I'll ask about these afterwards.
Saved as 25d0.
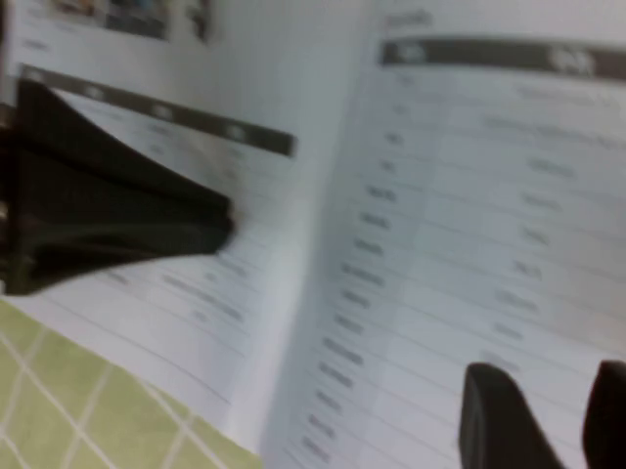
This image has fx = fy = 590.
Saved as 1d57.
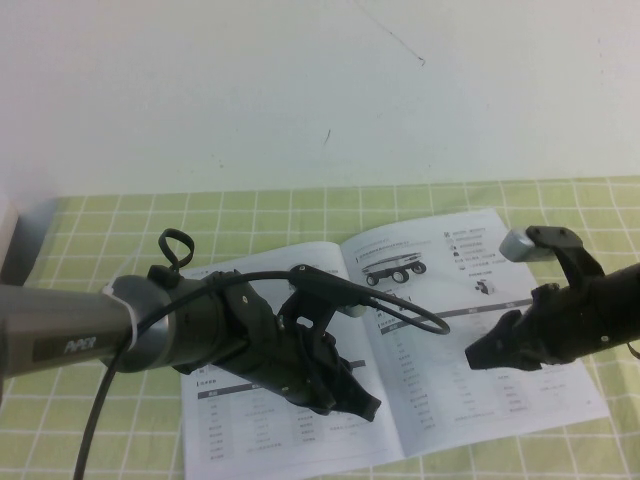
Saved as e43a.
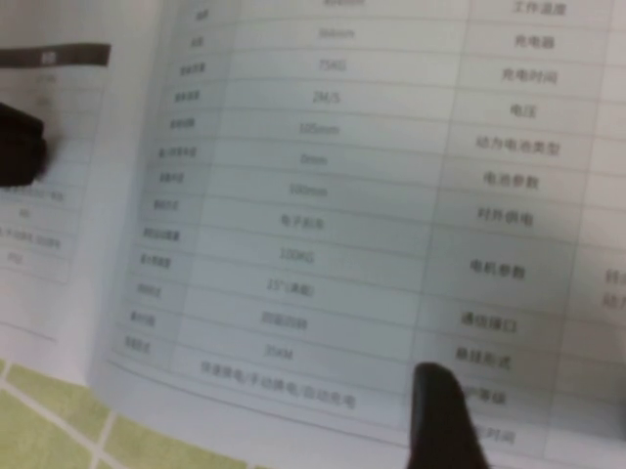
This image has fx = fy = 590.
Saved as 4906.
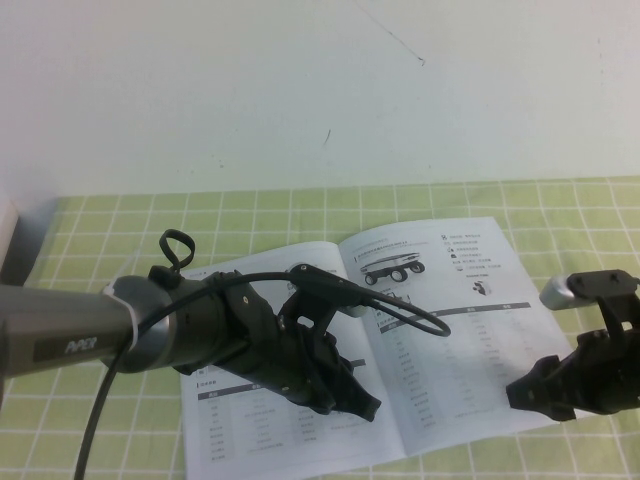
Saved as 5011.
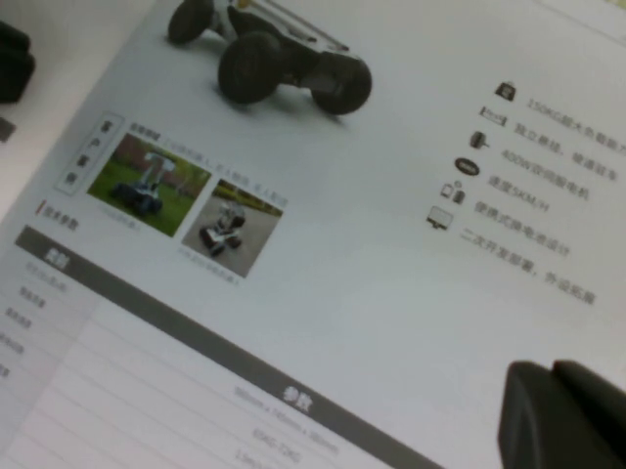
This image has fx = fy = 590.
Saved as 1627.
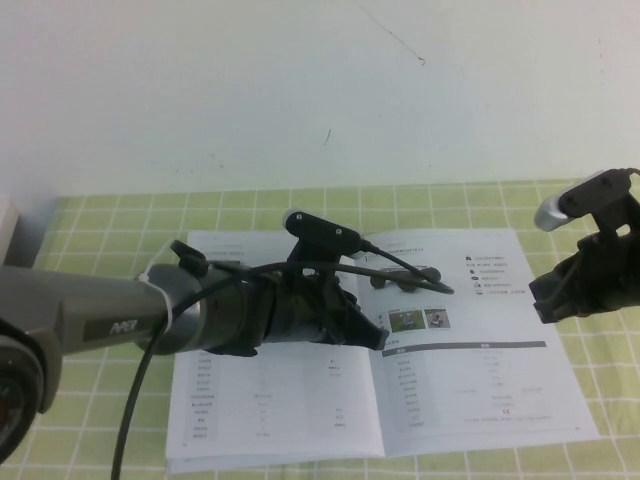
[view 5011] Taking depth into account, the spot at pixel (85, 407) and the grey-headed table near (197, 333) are 41 mm apart.
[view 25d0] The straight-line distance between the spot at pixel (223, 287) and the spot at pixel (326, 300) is 49 mm.
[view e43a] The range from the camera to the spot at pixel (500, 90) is 134 mm.
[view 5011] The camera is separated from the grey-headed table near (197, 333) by 195 mm.
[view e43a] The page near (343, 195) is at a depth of 142 mm.
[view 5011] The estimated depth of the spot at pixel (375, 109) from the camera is 215 mm.
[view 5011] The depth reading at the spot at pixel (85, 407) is 190 mm.
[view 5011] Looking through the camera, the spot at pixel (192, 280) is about 201 mm away.
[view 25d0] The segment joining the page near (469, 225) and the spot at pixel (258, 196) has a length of 83 mm.
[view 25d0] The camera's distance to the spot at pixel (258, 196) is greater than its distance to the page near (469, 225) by 56 mm.
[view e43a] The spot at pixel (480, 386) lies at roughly 129 mm from the camera.
